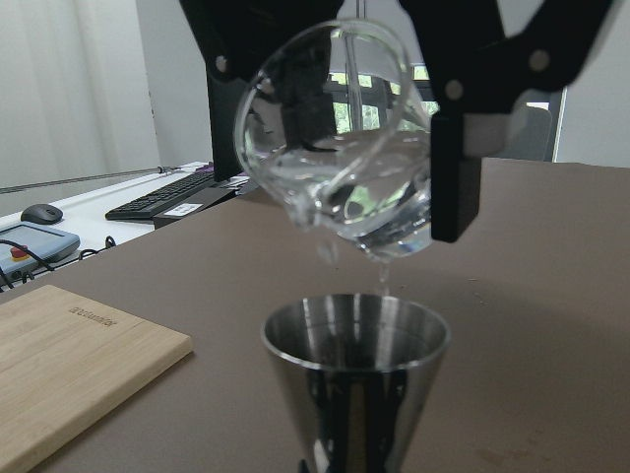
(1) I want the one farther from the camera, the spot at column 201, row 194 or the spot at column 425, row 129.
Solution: The spot at column 201, row 194.
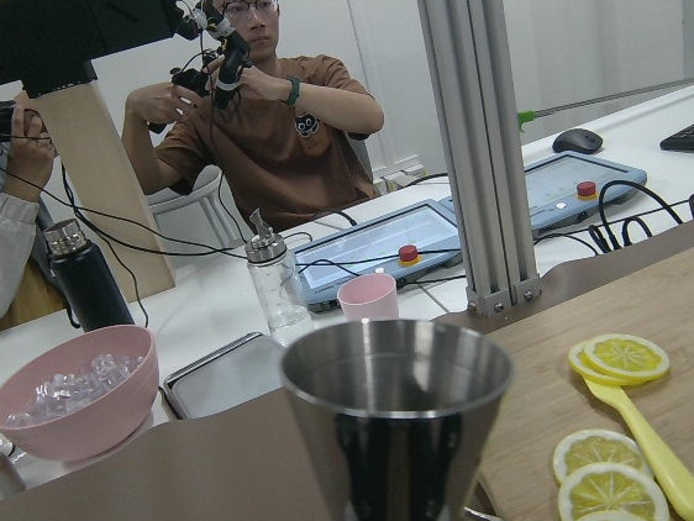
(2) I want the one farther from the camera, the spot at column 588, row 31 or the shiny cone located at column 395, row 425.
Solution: The spot at column 588, row 31.
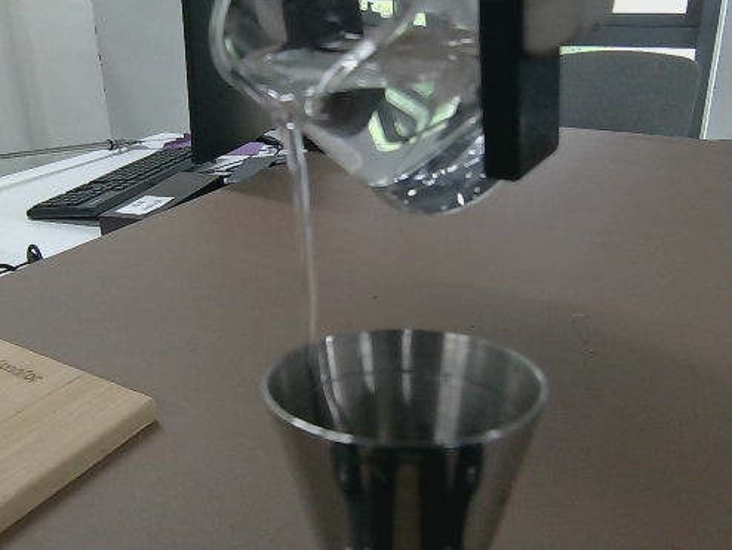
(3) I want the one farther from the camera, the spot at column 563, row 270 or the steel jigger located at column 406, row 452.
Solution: The spot at column 563, row 270.
